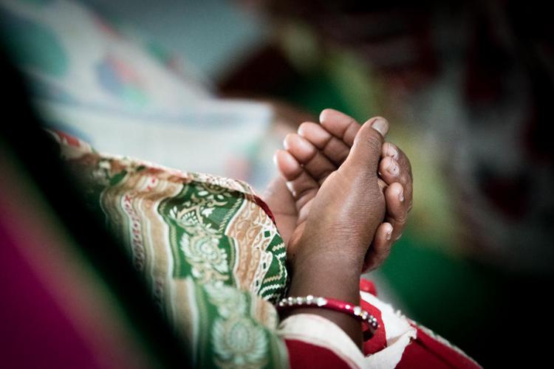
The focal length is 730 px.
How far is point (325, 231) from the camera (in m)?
0.539
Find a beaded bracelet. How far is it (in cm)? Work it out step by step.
Location: (330, 306)
Edges: (284, 298), (376, 319)
Size in the image = √((376 − 284)² + (319 − 298)²) = 94 px
True size ≈ 6.3 cm
Distance = focal length × true size ÷ size in the image = 730 × 6.3 ÷ 94 = 48.9 cm
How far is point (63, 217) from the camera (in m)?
0.369
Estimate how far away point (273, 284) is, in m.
0.516
